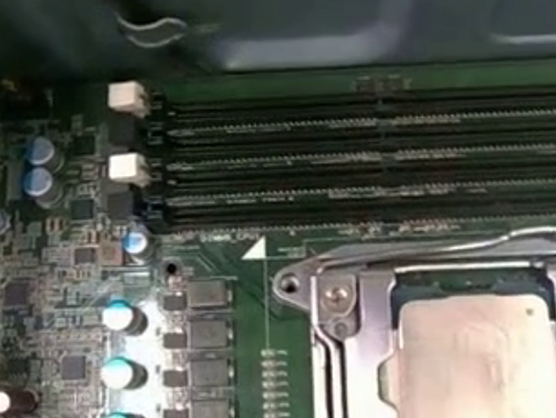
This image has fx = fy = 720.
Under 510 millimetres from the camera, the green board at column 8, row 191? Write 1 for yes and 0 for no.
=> 1
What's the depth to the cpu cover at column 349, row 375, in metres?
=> 0.181 metres
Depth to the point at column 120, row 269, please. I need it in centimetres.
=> 19.9 centimetres
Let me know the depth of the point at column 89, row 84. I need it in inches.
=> 8.5 inches
